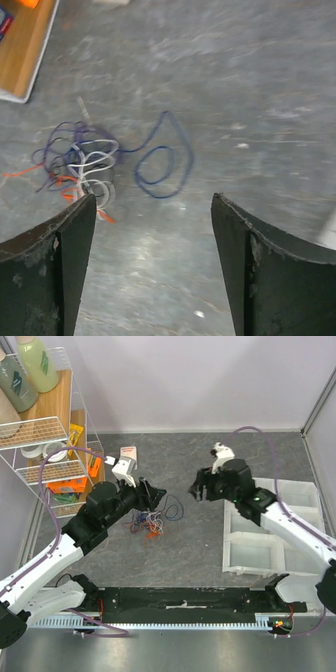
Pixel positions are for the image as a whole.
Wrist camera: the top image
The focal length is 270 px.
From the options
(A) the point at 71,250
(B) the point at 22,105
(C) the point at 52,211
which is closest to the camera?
(A) the point at 71,250

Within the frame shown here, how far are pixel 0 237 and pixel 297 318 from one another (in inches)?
18.53

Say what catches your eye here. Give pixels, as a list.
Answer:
- tangled cables (91, 168)

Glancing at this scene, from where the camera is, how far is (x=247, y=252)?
95 mm

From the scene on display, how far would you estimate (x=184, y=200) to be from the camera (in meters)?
0.342

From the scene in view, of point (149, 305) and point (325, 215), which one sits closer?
point (325, 215)

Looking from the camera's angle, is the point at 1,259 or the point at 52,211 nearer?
the point at 1,259

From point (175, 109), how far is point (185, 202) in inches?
4.82

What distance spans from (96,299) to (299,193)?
28.6 cm

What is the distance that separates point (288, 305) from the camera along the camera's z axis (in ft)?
0.222

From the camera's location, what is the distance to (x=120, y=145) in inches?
14.96

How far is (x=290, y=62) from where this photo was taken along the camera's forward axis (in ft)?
1.068

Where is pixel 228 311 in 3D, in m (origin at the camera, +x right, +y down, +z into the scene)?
(0.068, 0.162, 0.308)

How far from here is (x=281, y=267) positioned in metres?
0.070

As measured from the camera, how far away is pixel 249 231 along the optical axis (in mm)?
96

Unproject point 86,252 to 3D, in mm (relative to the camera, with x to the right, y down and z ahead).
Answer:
(-38, 40, 128)

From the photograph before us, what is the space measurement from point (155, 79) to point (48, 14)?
0.784 ft

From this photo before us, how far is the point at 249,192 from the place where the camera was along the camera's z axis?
1.047ft
